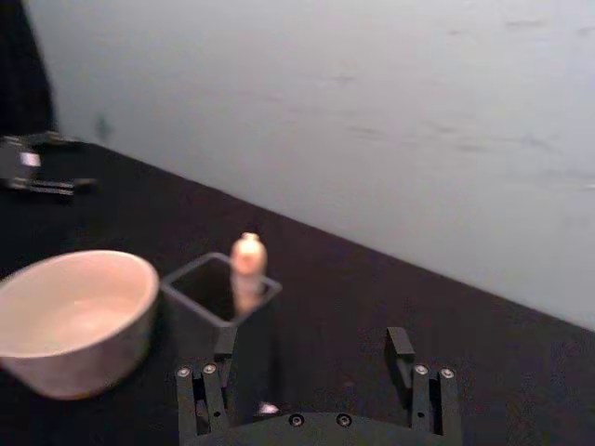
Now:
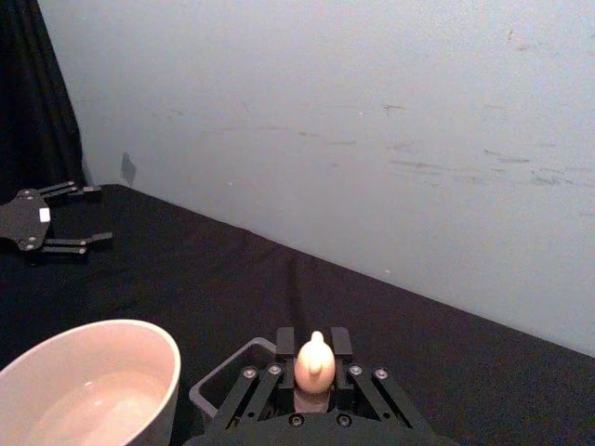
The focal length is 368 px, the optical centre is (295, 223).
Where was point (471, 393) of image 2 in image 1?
[398, 318]
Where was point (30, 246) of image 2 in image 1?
[18, 186]
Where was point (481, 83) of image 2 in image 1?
[422, 60]
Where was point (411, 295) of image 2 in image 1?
[360, 245]
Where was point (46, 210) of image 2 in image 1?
[32, 155]
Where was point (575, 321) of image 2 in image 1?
[487, 266]
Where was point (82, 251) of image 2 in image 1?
[70, 193]
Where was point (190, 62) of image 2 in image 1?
[167, 25]
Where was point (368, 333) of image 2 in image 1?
[319, 273]
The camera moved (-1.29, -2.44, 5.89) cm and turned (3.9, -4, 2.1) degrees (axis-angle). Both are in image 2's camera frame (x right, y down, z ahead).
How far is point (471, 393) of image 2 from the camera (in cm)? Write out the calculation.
Match in image 1: (398, 318)
Lens distortion: small
With the camera's turn undone = (398, 318) rotated by (-3.9, 4, -2.1) degrees = (433, 343)
Shift in y = 343 − 393 = -50 px
Pixels from centre = 343 − 223 = 120 px
Depth = (focal length × move down − pixels from centre × move ahead) ÷ shift = (368 × (-2.44) − 120 × 5.89) ÷ (-50) = (-897.92 − 706.8) ÷ (-50) = -1604.72 ÷ (-50) = 32.1 cm
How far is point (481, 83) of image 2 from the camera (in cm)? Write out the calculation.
Match in image 1: (422, 60)
Lens distortion: small
With the camera's turn undone = (422, 60) rotated by (-3.9, 4, -2.1) degrees = (442, 80)
Shift in x = 442 − 481 = -39 px
Pixels from centre = 442 − 295 = 147 px
Depth = (focal length × move right − pixels from centre × move ahead) ÷ shift = (368 × (-1.29) − 147 × 5.89) ÷ (-39) = (-474.72 − 865.83) ÷ (-39) = -1340.55 ÷ (-39) = 34.4 cm
